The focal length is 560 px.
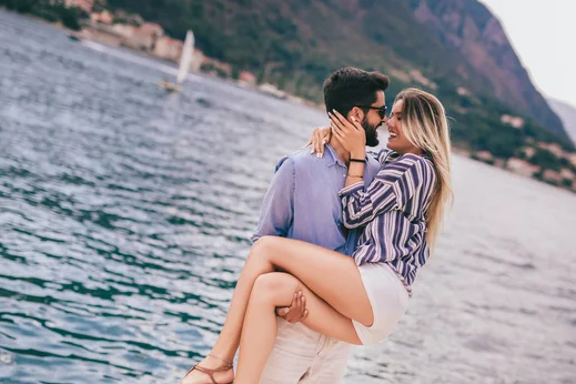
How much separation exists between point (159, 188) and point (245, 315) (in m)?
14.7

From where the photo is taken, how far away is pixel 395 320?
10.7 ft

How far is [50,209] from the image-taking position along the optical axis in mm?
11736

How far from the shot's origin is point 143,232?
12.4 m

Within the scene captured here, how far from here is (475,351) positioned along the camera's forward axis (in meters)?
11.4

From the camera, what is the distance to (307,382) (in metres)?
3.47

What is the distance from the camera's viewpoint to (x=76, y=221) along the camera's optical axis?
37.8 feet

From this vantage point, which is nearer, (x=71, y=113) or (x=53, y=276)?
(x=53, y=276)

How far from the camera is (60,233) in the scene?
1047 cm

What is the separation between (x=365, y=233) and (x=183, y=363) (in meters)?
4.72

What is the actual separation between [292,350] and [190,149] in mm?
24760

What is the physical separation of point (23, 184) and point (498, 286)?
14.9m

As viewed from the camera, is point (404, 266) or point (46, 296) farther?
point (46, 296)

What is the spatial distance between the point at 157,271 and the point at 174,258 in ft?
3.62

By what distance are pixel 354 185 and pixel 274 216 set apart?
50 centimetres

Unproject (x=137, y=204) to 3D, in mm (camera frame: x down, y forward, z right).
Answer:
(333, 14538, -3914)

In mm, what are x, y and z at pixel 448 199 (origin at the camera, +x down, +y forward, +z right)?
(46, 3497, 1020)

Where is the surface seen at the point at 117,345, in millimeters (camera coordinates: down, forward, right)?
(1930, 7004, -2143)

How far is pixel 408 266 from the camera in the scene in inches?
129

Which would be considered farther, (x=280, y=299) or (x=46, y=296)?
(x=46, y=296)

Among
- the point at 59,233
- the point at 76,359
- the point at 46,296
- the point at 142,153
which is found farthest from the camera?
the point at 142,153

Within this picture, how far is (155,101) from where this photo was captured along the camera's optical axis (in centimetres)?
4680

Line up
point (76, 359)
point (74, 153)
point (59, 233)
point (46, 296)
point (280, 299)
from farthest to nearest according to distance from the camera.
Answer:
point (74, 153) > point (59, 233) > point (46, 296) > point (76, 359) > point (280, 299)
